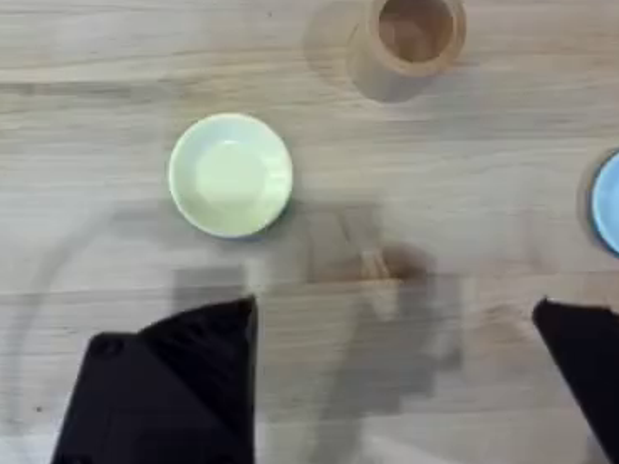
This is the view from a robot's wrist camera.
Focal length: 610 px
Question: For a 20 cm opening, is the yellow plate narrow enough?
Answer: Yes.

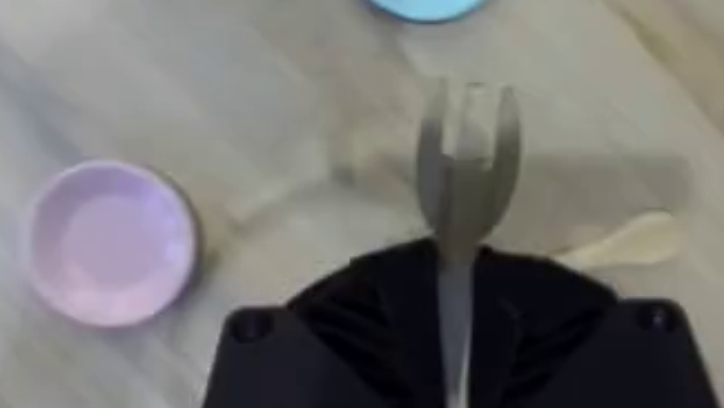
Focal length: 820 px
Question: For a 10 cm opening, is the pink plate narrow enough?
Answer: Yes.

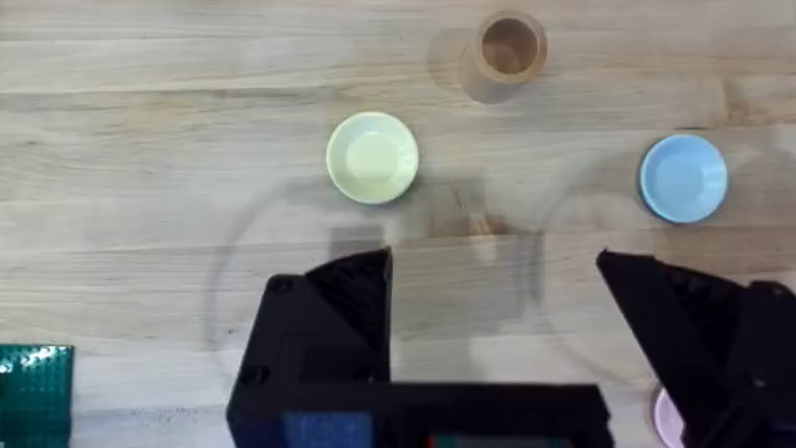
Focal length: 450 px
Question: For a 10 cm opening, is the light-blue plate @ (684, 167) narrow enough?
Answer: Yes.

